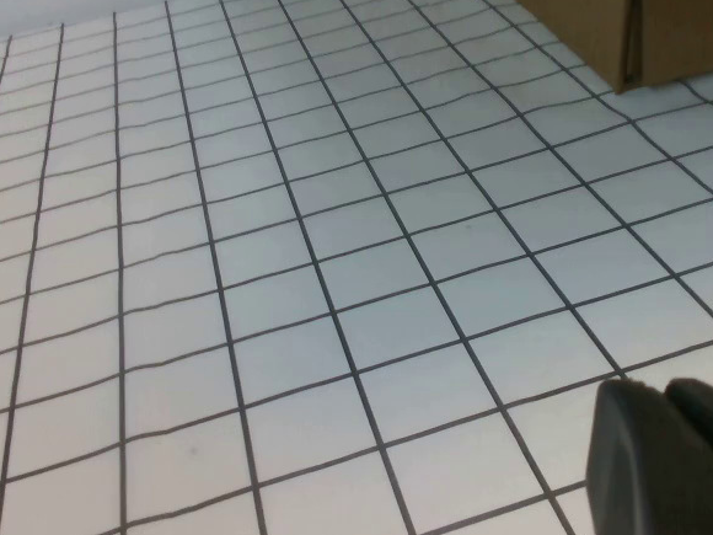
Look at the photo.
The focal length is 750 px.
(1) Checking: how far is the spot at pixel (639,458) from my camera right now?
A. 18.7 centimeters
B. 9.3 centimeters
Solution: B. 9.3 centimeters
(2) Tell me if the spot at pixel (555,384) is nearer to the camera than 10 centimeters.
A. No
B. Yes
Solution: A. No
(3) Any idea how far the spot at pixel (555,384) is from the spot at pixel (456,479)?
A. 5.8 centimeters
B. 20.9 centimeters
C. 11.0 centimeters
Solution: A. 5.8 centimeters
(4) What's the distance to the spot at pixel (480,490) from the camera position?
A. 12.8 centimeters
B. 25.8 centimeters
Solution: B. 25.8 centimeters
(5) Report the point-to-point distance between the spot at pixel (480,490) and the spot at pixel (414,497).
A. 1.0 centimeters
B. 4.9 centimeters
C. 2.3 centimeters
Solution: C. 2.3 centimeters
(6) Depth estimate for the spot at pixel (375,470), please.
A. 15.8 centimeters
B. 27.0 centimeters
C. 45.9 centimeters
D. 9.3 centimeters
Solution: B. 27.0 centimeters
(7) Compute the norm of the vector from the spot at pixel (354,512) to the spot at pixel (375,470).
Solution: 1.7 centimeters
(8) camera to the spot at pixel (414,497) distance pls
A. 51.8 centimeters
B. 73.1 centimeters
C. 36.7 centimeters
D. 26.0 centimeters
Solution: D. 26.0 centimeters
